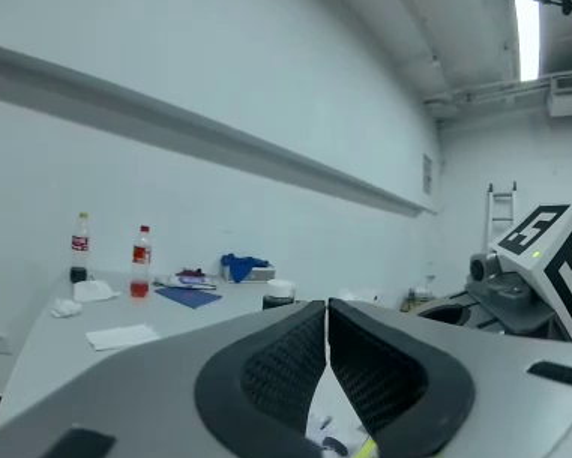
Compute the depth of the spot at pixel [358, 65] in camera coordinates.
=> 1.6 m
what is distance of the spot at pixel [461, 182] to the camera
=> 2.9 m
As seen in the photo, which lies farther from the camera: the spot at pixel [325, 224] or the spot at pixel [452, 203]?
=> the spot at pixel [452, 203]
What's the z-distance of the spot at pixel [452, 135] from the camera?
=> 2.9 m
Between the spot at pixel [428, 153] and the spot at pixel [452, 203], what's the distance?
=> 1.0 m
